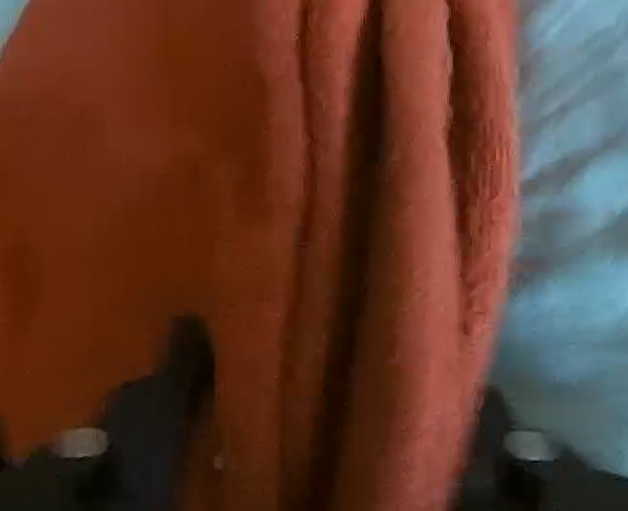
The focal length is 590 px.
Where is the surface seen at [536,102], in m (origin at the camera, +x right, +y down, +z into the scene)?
(0.048, -0.032, 0.118)

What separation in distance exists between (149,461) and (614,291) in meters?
0.09

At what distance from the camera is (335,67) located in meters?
0.10

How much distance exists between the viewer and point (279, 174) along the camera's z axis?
0.10 metres

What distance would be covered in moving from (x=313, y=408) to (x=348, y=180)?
0.04 m

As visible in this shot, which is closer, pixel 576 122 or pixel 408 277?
pixel 408 277

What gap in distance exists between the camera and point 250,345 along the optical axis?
97 millimetres

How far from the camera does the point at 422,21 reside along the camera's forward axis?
96 millimetres

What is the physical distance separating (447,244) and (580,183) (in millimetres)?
38

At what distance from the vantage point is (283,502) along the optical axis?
9.3 cm

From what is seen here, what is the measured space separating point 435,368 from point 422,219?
23mm

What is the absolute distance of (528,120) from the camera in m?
0.12

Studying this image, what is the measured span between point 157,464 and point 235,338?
0.03m

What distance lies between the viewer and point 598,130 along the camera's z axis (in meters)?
0.11

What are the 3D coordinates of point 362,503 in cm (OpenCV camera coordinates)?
(0.7, 3.8, 8.5)

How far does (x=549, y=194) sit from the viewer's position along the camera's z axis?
0.370 ft

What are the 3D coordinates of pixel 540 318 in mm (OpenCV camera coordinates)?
(43, 13, 107)

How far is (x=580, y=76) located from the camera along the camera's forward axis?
11.2 centimetres

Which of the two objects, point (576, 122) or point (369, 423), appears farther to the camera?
point (576, 122)

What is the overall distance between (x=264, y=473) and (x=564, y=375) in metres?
0.06
